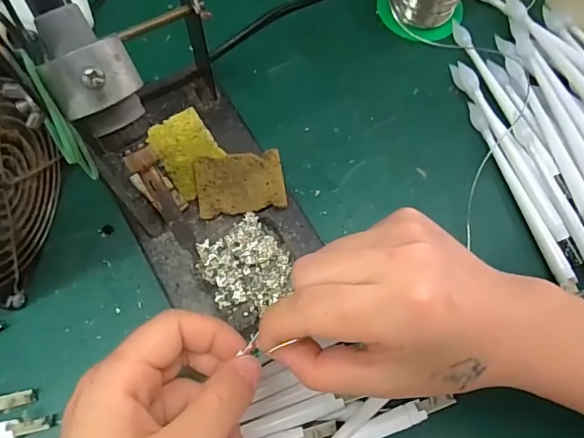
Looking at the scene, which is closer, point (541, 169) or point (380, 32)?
point (541, 169)

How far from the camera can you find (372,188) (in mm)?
327

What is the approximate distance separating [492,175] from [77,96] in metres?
0.276

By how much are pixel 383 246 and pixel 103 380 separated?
12.1 cm

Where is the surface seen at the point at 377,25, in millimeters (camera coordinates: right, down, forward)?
(68, -154, 371)

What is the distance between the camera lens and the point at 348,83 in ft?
1.159

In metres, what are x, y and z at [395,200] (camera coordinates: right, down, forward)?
(0.072, -0.012, 0.324)

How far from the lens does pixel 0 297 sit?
0.277m

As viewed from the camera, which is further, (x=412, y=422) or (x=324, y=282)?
(x=412, y=422)

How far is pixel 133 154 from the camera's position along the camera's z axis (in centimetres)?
19.1

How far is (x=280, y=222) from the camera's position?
0.305 meters

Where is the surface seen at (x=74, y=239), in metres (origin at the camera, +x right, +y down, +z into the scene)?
(-0.142, 0.014, 0.306)

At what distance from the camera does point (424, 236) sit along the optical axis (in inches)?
7.62

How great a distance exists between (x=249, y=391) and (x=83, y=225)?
0.569ft

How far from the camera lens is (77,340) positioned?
0.284 meters

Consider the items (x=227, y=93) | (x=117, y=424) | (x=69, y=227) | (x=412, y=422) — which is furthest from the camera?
(x=227, y=93)

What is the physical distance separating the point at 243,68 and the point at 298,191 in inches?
4.14

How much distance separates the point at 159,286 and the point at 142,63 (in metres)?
0.170

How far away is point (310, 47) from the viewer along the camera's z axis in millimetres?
358

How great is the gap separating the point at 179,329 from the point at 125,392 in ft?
0.113

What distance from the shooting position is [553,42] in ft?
1.148

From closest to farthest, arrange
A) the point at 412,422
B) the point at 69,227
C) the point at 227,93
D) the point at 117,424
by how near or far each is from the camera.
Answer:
the point at 117,424 < the point at 412,422 < the point at 69,227 < the point at 227,93

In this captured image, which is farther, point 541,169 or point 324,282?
point 541,169
